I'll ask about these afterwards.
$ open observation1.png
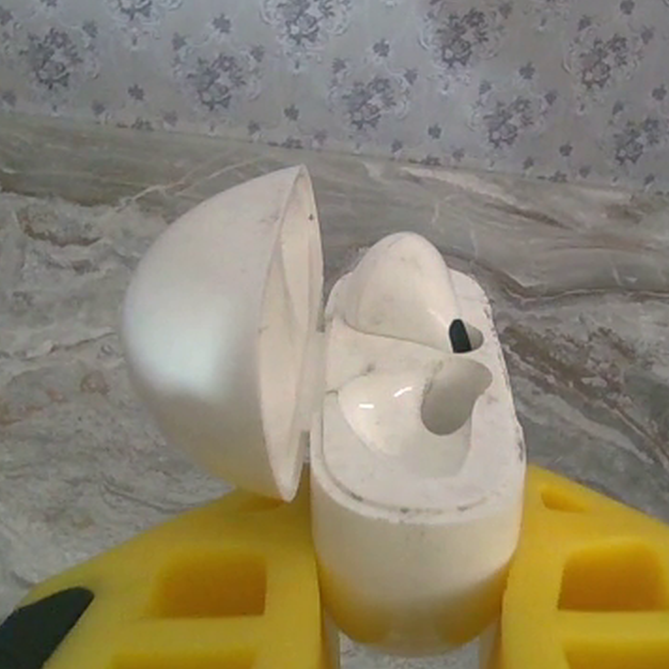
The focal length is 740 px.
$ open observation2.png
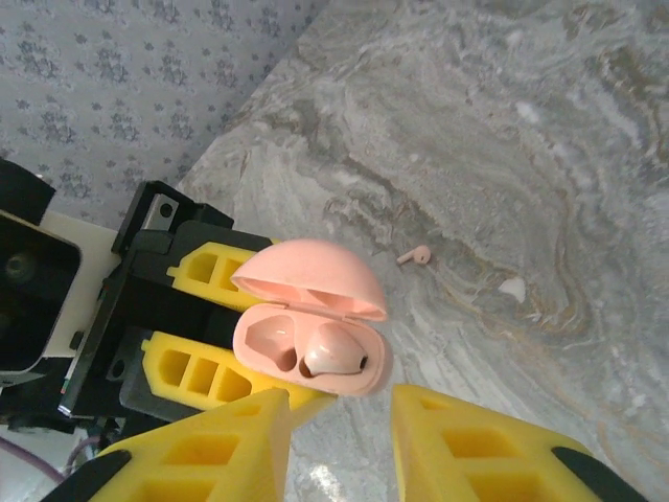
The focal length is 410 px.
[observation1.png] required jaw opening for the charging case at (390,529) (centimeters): 4.8
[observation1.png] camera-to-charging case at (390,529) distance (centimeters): 6.2
